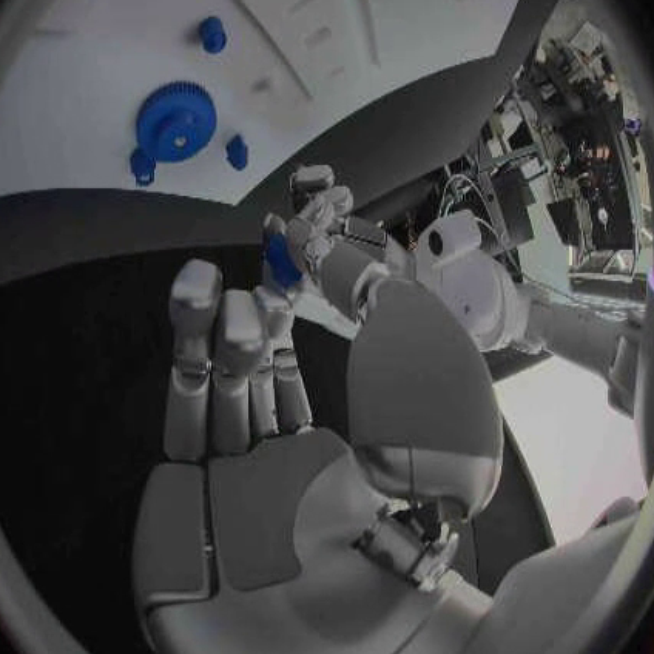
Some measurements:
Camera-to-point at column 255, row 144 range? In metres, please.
0.174
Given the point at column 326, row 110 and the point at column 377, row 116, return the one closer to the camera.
point at column 326, row 110
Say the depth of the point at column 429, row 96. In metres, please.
0.187
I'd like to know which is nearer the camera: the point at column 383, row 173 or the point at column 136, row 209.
point at column 136, row 209
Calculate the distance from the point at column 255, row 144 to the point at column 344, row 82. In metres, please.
0.103
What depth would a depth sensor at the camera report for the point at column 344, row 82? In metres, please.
0.137
